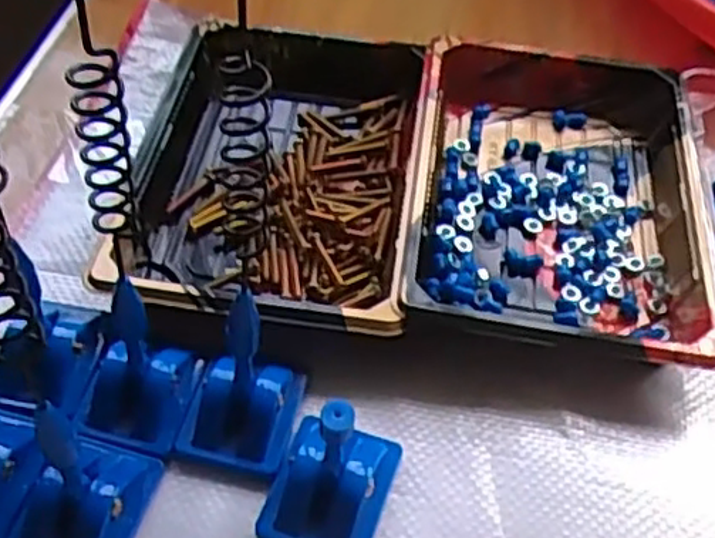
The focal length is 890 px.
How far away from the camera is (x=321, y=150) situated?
0.376 meters

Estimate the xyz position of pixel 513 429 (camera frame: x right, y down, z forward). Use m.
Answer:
(0.052, 0.053, 0.296)

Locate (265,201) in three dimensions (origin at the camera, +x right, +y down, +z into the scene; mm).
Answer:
(-37, -27, 354)

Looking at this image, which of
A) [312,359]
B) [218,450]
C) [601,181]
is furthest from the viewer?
[601,181]

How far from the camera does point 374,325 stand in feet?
0.975

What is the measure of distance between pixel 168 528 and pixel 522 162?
0.210 meters

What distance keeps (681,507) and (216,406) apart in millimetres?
148

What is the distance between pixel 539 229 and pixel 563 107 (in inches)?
3.14

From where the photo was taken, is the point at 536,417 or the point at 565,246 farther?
the point at 565,246

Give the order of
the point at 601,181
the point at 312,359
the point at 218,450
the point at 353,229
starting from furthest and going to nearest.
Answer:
the point at 601,181 → the point at 353,229 → the point at 312,359 → the point at 218,450

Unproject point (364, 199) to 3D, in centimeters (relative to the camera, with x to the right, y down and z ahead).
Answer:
(0.3, -2.7, 35.5)

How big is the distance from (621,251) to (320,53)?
0.160 metres

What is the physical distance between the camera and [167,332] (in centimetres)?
30.9

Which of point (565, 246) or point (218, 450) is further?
point (565, 246)

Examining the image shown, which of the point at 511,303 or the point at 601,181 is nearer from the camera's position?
the point at 511,303

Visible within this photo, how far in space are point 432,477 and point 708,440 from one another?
93mm

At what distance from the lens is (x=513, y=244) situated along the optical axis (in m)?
0.345

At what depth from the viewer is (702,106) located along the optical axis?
371 millimetres

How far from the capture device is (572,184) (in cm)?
36.8

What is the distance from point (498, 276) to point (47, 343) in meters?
0.163

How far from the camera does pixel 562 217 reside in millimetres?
357

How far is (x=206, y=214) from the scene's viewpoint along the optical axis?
35.3 cm

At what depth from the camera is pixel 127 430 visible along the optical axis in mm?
282
